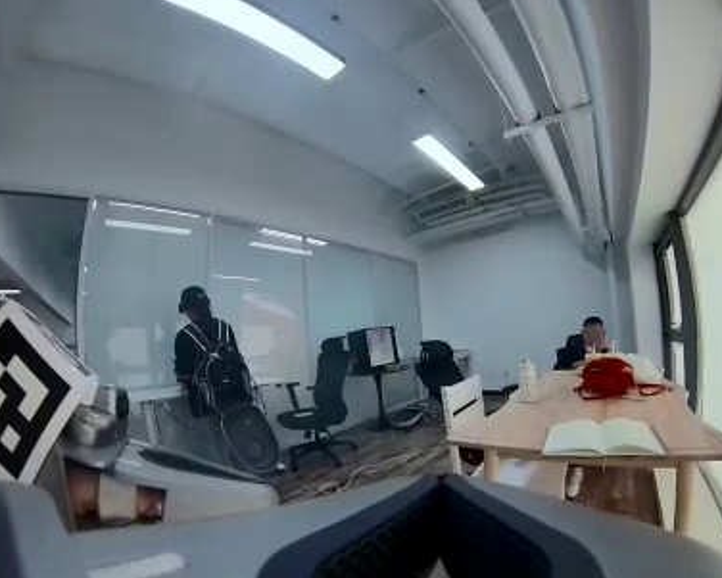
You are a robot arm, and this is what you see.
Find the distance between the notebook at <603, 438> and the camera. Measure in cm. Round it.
50 centimetres.
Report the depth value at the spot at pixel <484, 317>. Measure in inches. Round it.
162 inches.
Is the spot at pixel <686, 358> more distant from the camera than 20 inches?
Yes.
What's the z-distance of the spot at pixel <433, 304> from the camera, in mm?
4824 millimetres.
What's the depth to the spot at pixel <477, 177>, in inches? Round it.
118 inches.
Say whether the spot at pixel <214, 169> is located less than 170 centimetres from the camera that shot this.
No.
